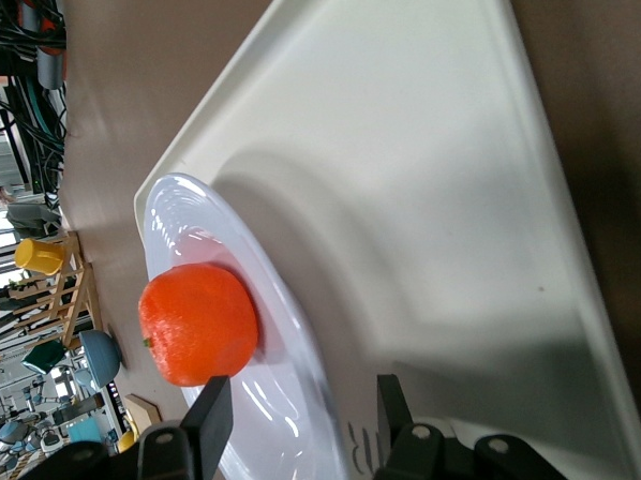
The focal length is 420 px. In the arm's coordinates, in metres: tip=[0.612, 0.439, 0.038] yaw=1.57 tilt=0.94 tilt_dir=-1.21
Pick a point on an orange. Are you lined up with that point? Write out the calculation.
Orange: pixel (197, 324)
Where the gripper would land, going straight down: (305, 391)
Offset right in the image ≈ -0.084 m
Offset up in the image ≈ -0.007 m, after correcting for the viewing angle (in raw pixels, the point is above the landing spot)
Image right, in the arm's axes = (cos(yaw), sin(yaw)) = (cos(1.57), sin(1.57)) = (0.001, 1.000)
Image up, in the arm's axes = (-sin(yaw), cos(yaw)) = (-1.000, 0.001)
Move = offset right × image right + offset up × image up = -0.084 × (0.001, 1.000) + (-0.007) × (-1.000, 0.001) = (0.007, -0.084) m
Target = tip + move = (0.612, 0.439) + (0.007, -0.084) = (0.619, 0.355) m
Distance to move = √(0.007² + (-0.084)²) = 0.084 m
Lined up (within 0.02 m)? 0.084 ≥ 0.02, so no
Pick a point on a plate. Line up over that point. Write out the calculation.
Plate: pixel (188, 212)
Where the gripper would land, going straight down: (305, 391)
Offset right in the image ≈ -0.109 m
Offset up in the image ≈ 0.046 m
Image right, in the arm's axes = (cos(yaw), sin(yaw)) = (cos(1.57), sin(1.57)) = (0.001, 1.000)
Image up, in the arm's axes = (-sin(yaw), cos(yaw)) = (-1.000, 0.001)
Move = offset right × image right + offset up × image up = -0.109 × (0.001, 1.000) + 0.046 × (-1.000, 0.001) = (-0.046, -0.109) m
Target = tip + move = (0.612, 0.439) + (-0.046, -0.109) = (0.566, 0.330) m
Distance to move = √((-0.046)² + (-0.109)²) = 0.118 m
Already lined up (within 0.02 m)? 0.118 ≥ 0.02, so no
